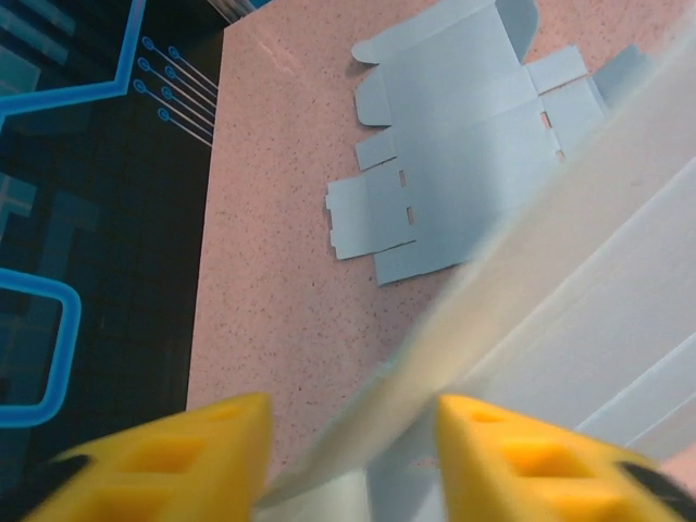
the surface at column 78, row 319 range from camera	42.1 cm
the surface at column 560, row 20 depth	41.0 cm
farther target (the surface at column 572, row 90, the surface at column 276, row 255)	the surface at column 276, row 255
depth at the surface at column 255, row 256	52.3 cm
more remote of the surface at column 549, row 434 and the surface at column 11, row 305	the surface at column 11, row 305
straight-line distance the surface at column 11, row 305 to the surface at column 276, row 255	25.7 cm
